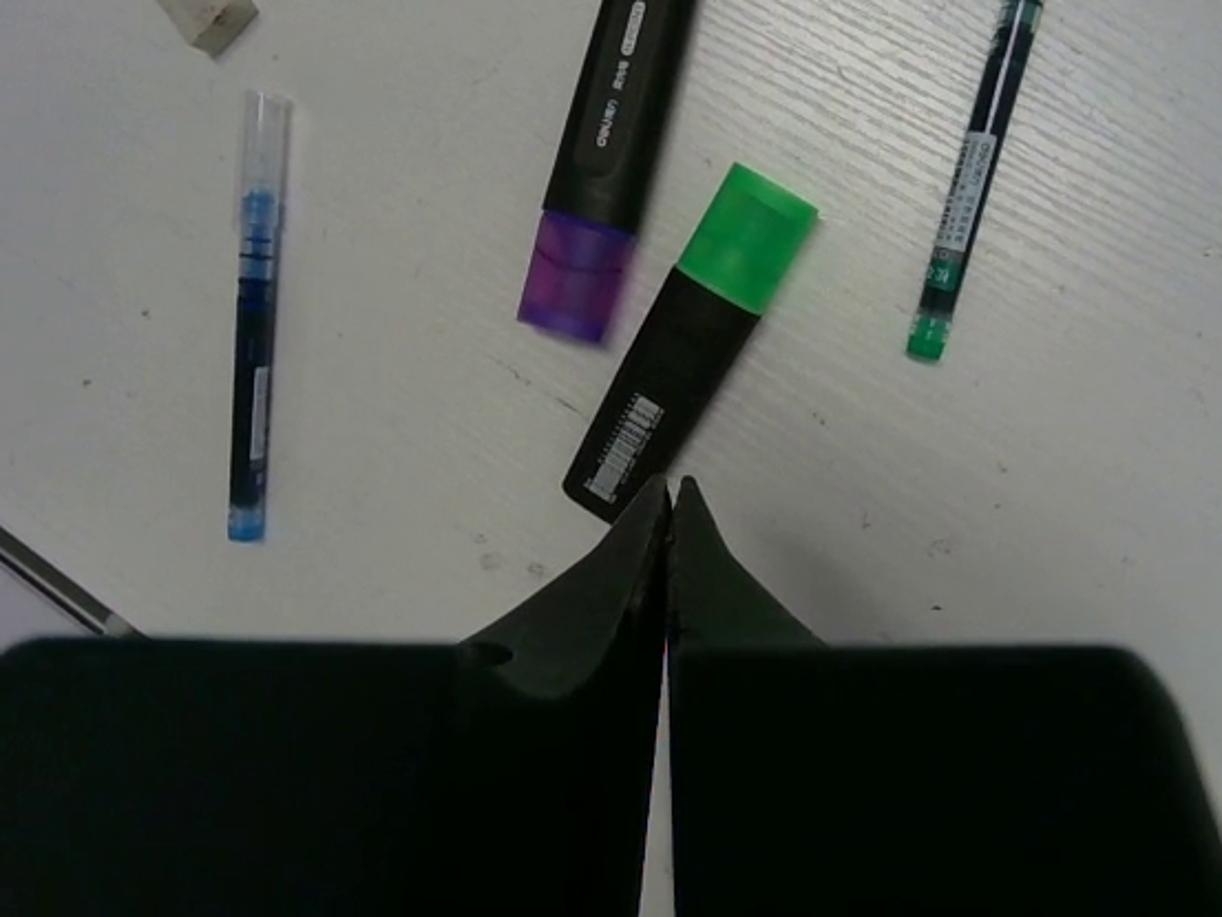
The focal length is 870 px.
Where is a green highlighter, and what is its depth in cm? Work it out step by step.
Position in the image: (719, 288)
Edge pixels: (591, 511), (777, 185)
Size in pixels = sqrt((777 - 591)^2 + (511 - 185)^2) = 375 px
Physical size ≈ 10.4 cm
Depth = focal length * physical size / size in pixels = 870 * 10.4 / 375 = 24.1 cm
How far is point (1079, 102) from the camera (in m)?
0.22
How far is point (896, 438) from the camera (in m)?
0.24
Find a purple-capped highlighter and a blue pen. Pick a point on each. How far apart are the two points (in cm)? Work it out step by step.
Purple-capped highlighter: pixel (597, 197), depth ≈ 23.2 cm
Blue pen: pixel (268, 111), depth ≈ 26.6 cm
Gap across the image ≈ 11.2 cm
Depth gap = 26.6 - 23.2 = 3.4 cm
Distance = sqrt(gap across the image^2 + depth gap^2) = sqrt(11.2^2 + 3.4^2) = 11.7 cm
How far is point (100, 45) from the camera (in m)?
0.28
